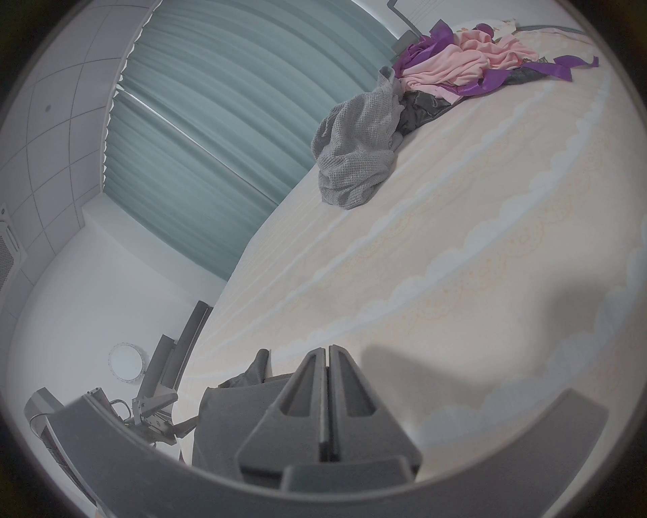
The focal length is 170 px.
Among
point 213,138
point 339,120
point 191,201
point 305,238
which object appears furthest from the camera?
point 191,201

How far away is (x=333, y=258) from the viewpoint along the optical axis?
0.195 m

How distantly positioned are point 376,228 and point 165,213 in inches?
100.49

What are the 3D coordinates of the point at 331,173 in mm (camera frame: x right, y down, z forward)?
(10, -105, 199)

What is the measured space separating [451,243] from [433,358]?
6.8 centimetres

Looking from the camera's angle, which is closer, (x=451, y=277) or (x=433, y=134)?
(x=451, y=277)

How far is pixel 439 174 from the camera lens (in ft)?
0.428

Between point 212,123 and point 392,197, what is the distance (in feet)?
5.667

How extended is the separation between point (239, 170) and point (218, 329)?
1.409 m

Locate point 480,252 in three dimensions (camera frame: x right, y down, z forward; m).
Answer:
(0.086, -0.004, 0.075)

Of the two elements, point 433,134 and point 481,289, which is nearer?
point 481,289

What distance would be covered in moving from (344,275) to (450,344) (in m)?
0.107

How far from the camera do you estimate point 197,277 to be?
2.147m

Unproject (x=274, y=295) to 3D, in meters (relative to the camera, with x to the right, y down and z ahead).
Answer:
(-0.078, 0.058, 0.272)

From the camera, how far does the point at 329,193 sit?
0.241m

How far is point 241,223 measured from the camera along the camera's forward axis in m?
1.751

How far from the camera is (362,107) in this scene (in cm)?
17.8

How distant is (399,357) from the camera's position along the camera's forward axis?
0.083 m

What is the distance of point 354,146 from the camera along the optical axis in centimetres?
19.2

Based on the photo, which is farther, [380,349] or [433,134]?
[433,134]

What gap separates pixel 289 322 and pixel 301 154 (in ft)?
4.722

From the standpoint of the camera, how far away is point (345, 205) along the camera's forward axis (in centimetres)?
22.6

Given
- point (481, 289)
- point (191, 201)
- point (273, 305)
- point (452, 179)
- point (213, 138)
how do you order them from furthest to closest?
point (191, 201) → point (213, 138) → point (273, 305) → point (452, 179) → point (481, 289)
